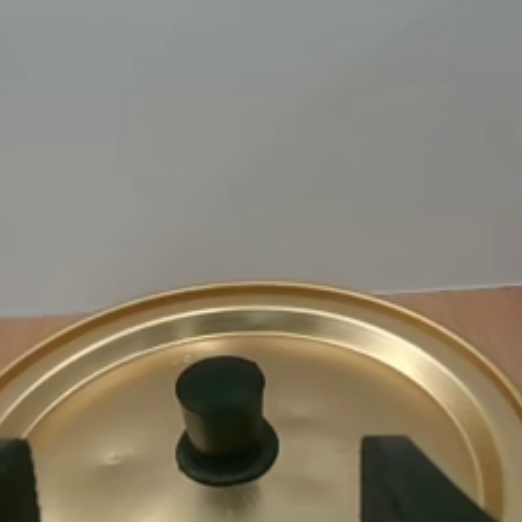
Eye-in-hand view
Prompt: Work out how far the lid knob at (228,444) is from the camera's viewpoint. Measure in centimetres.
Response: That's 21.5 centimetres.

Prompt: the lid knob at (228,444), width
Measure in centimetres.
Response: The lid knob at (228,444): about 2.0 centimetres.

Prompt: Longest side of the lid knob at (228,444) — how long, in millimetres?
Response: 32 millimetres.

